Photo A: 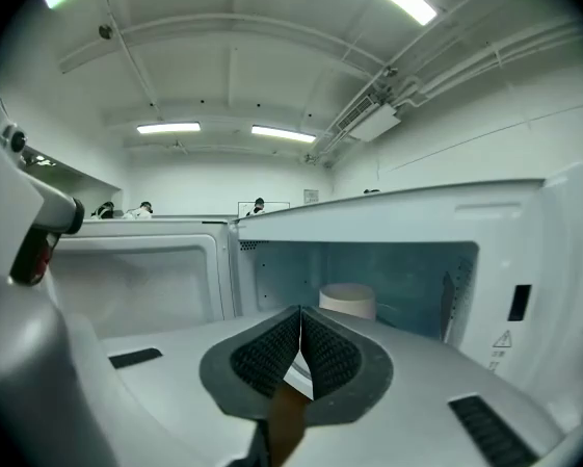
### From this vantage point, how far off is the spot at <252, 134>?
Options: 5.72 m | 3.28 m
3.28 m

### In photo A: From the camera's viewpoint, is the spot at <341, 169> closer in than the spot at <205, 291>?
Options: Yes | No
No

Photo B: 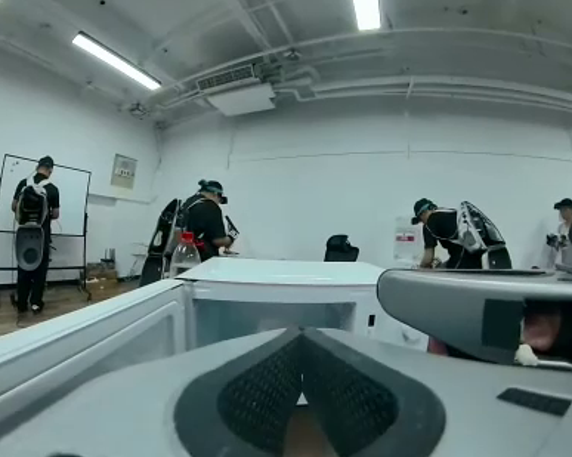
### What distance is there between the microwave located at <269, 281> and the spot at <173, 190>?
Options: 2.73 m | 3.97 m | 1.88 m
3.97 m

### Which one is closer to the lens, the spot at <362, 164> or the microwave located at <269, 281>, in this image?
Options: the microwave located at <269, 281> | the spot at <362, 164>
the microwave located at <269, 281>

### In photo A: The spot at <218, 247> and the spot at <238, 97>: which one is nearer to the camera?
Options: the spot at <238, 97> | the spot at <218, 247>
the spot at <218, 247>

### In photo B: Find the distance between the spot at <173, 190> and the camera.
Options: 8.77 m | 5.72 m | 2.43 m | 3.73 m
3.73 m

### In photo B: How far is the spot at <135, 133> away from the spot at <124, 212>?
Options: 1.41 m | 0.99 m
1.41 m

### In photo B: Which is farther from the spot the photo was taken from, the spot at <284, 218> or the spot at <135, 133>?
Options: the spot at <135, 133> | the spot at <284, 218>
the spot at <135, 133>

